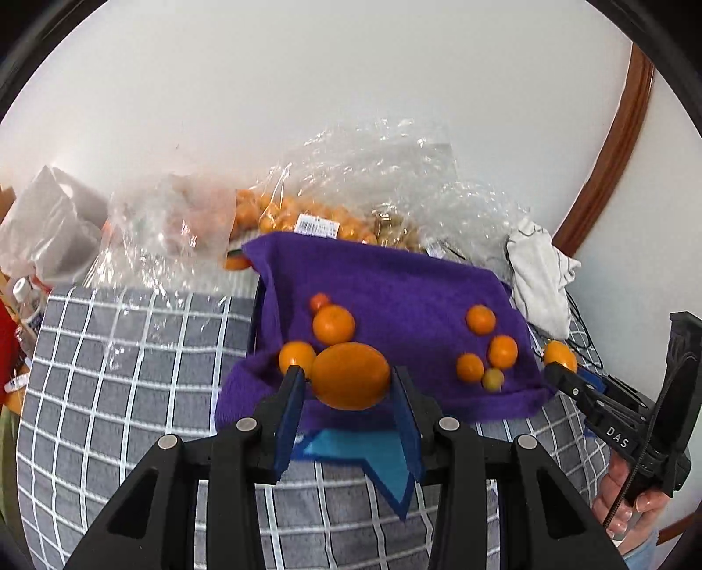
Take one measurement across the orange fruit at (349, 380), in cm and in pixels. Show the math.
Actual span: about 3.1 cm
Opposite edges: (349, 342), (349, 410)
Span in pixels = 410 - 342 = 68 px
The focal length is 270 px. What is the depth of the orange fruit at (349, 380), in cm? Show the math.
Depth = focal length * actual span / span in pixels = 270 * 3.1 / 68 = 12.3 cm
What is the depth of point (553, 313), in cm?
33.4
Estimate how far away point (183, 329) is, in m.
0.227
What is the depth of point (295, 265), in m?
0.307
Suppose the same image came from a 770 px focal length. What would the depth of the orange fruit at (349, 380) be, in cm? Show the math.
Depth = focal length * actual span / span in pixels = 770 * 3.1 / 68 = 35.1 cm
